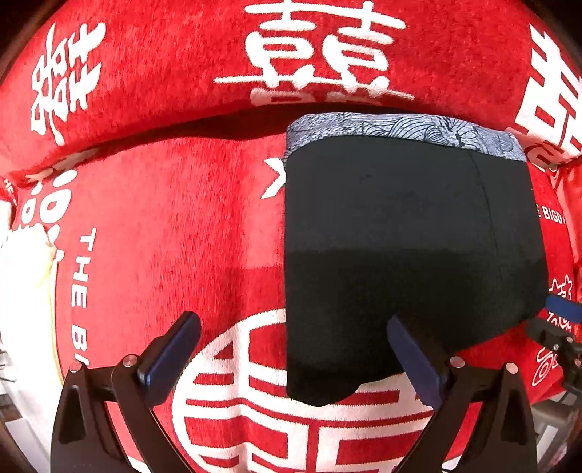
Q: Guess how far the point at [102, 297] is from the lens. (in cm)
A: 19.4 cm.
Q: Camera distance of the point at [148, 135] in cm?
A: 24.1 cm.
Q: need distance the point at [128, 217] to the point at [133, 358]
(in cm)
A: 21.3 cm.
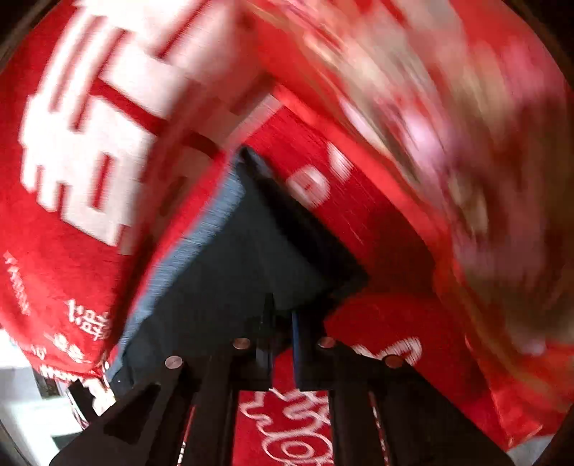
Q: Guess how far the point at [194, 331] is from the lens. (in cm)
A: 17.6 cm.
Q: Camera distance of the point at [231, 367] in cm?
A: 6.6 cm.
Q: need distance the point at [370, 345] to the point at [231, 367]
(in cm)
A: 10.7 cm.
